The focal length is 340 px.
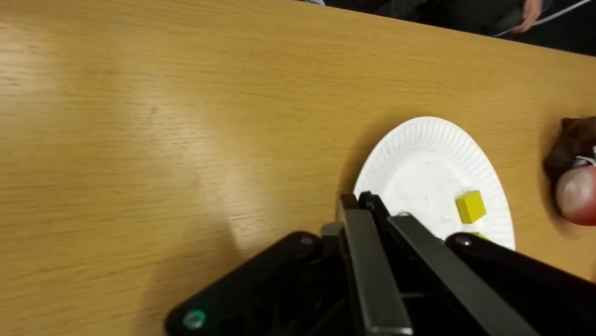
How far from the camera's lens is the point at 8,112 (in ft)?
0.609

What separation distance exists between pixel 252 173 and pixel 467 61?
1.066ft

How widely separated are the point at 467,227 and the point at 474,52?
0.736ft

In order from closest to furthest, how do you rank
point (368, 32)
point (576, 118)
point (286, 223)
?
point (286, 223) → point (368, 32) → point (576, 118)

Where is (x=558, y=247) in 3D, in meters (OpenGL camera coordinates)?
(0.343, -0.102, -0.453)

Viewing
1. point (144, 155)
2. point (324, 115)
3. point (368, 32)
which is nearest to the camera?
point (144, 155)

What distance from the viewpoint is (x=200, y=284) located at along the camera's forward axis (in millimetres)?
219

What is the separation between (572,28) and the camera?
1.430 m

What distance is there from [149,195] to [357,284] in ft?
0.543

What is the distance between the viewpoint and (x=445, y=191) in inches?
13.71

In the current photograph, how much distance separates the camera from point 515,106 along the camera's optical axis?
18.05 inches

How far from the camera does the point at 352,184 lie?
295 millimetres

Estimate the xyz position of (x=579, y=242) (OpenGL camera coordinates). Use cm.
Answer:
(39.5, -10.3, -48.2)

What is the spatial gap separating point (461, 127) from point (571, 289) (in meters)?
0.324

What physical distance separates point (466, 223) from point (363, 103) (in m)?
0.168

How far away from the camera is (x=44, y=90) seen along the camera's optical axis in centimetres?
19.6

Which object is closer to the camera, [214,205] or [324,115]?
[214,205]

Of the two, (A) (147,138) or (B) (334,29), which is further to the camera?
(B) (334,29)

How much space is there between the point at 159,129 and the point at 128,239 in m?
0.071

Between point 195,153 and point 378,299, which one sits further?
point 195,153

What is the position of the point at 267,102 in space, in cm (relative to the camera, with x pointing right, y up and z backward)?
(-2.5, 5.3, -26.8)

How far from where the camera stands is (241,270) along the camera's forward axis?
0.102 metres

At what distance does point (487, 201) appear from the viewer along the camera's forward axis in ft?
1.215
